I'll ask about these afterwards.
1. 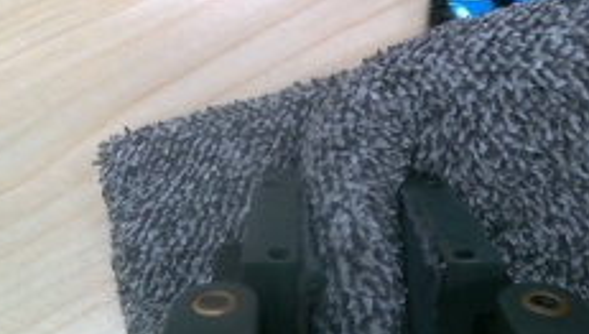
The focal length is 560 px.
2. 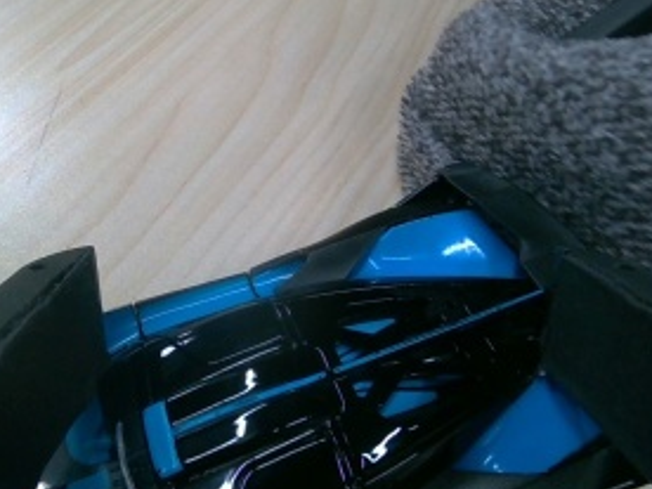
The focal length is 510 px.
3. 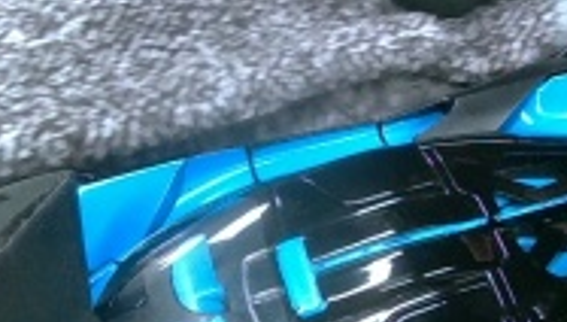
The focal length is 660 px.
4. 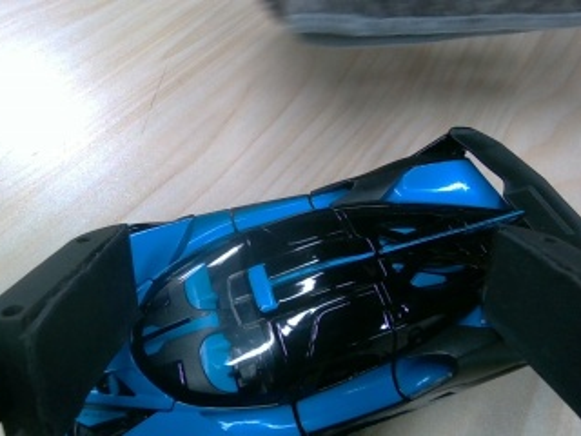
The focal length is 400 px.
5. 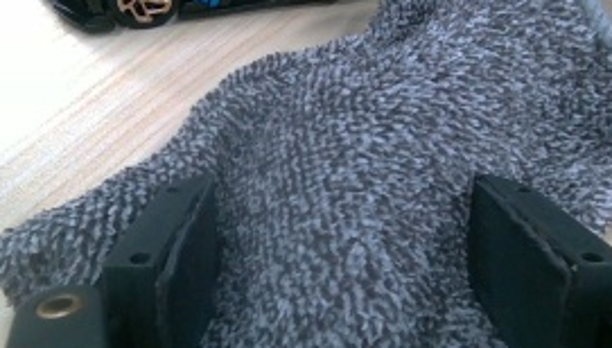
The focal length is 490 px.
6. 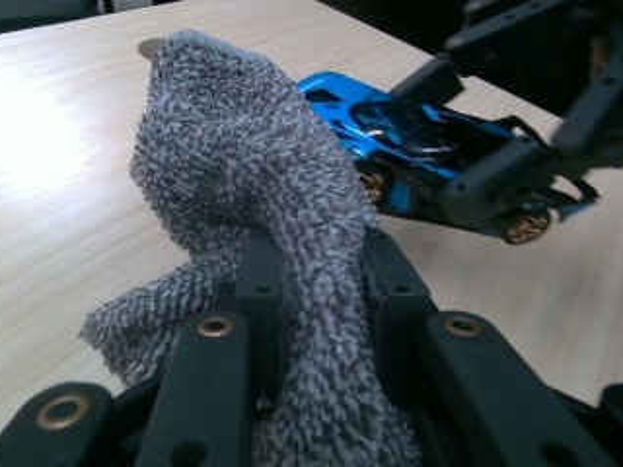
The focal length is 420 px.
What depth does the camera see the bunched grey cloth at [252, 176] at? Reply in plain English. The bunched grey cloth at [252, 176] lies at roughly 9.9cm from the camera.
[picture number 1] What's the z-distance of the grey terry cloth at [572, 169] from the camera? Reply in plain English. The camera is separated from the grey terry cloth at [572, 169] by 8.1cm.
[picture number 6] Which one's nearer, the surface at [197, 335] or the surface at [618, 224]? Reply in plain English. Of the surface at [618, 224] and the surface at [197, 335], the one nearer the lens is the surface at [197, 335].
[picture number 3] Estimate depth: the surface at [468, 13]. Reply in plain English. The camera is separated from the surface at [468, 13] by 13.9cm.
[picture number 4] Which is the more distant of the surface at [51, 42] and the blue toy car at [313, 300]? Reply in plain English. Between the surface at [51, 42] and the blue toy car at [313, 300], the greater distance from the camera belongs to the surface at [51, 42].
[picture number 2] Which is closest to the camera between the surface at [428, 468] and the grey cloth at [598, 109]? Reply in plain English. Of the grey cloth at [598, 109] and the surface at [428, 468], the one nearer the lens is the surface at [428, 468].
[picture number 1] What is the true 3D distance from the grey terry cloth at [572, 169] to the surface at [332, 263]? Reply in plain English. As the crow flies, the grey terry cloth at [572, 169] to the surface at [332, 263] is 3.8cm.
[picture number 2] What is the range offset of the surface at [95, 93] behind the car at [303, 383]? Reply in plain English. With the car at [303, 383] set to zero depth, the surface at [95, 93] sits at 8.3cm.
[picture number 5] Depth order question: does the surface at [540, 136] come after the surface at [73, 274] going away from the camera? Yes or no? yes
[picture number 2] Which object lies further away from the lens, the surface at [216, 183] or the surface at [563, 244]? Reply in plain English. Depth comparison of the surface at [216, 183] and the surface at [563, 244]: the farther is the surface at [216, 183].
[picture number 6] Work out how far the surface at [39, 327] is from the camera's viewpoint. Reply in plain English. In camera coordinates, the surface at [39, 327] has a depth of 17.1cm.
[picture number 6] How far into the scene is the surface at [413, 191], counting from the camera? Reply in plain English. Along the camera's viewing axis, the surface at [413, 191] is 16.5cm out.
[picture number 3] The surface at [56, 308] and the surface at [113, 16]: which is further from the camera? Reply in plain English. Of the surface at [56, 308] and the surface at [113, 16], the camera is farther from the surface at [113, 16].
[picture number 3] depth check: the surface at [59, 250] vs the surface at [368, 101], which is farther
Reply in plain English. Of the surface at [59, 250] and the surface at [368, 101], the camera is farther from the surface at [368, 101].
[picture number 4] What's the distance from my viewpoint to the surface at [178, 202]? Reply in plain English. Relative to the camera, the surface at [178, 202] sits at a depth of 14.3cm.
